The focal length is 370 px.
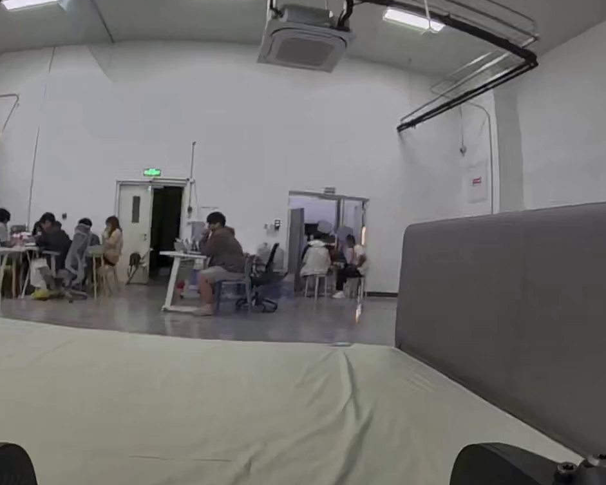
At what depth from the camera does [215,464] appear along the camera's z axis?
0.523 m

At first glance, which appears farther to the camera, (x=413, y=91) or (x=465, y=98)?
(x=413, y=91)

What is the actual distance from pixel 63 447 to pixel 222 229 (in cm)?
404.8

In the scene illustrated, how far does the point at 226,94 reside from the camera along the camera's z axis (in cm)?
711.8

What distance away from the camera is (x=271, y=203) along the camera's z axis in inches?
286.93

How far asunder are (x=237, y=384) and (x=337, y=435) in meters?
0.347

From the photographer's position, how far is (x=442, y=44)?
263.00 inches

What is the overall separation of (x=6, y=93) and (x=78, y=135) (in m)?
2.353

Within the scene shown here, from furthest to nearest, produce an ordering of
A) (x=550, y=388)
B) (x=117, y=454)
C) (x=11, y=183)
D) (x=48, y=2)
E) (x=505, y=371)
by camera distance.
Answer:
(x=11, y=183) → (x=48, y=2) → (x=505, y=371) → (x=550, y=388) → (x=117, y=454)

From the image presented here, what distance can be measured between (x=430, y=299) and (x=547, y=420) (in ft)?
2.102

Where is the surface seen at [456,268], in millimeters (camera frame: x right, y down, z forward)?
(494, 77, 1114)

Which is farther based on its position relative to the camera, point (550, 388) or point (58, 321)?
point (58, 321)

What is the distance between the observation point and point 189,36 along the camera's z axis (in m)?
6.781

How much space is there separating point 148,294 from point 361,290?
13.417 ft

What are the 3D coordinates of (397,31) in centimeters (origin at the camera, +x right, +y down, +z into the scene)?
(201.3, -418.7, 648.7)

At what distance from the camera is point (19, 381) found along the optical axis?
671 mm

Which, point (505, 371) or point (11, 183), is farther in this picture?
point (11, 183)

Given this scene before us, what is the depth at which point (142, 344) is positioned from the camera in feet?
3.867

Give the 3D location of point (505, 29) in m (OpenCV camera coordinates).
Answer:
(3.745, -3.770, 5.296)

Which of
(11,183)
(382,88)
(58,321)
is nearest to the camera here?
(58,321)

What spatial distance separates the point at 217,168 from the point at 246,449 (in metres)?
6.915

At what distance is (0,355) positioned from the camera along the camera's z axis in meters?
0.800

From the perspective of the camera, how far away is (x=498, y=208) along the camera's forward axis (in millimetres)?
7010
